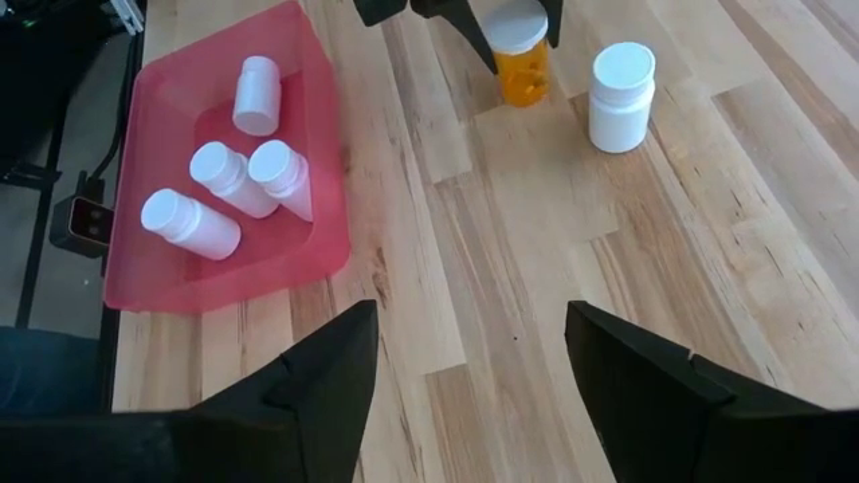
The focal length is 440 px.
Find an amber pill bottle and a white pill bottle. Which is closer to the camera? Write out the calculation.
Amber pill bottle: at (524, 67), depth ≈ 31.3 cm
White pill bottle: at (620, 97), depth ≈ 26.5 cm
Depths: 26.5 < 31.3
Answer: white pill bottle
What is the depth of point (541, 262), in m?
0.307
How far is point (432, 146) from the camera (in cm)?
37.0
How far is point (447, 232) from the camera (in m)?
0.337
